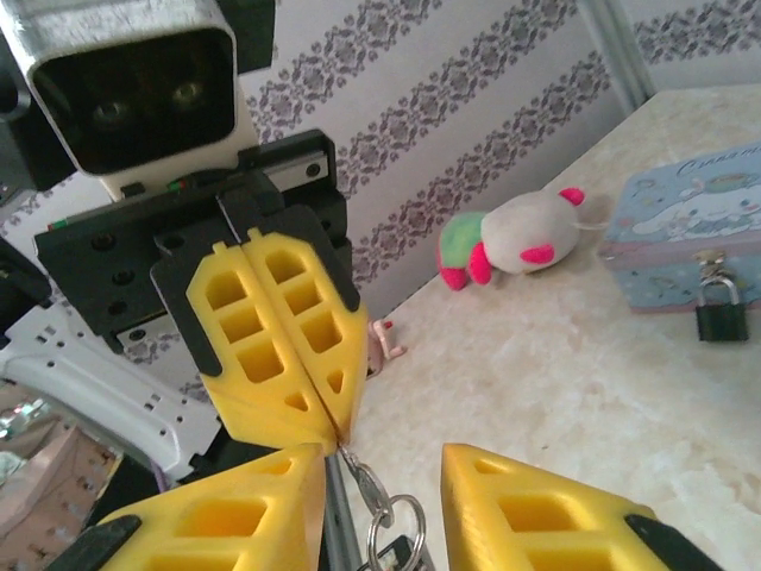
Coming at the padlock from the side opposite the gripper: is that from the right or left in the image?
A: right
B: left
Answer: A
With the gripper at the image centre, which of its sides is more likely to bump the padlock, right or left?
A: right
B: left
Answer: A
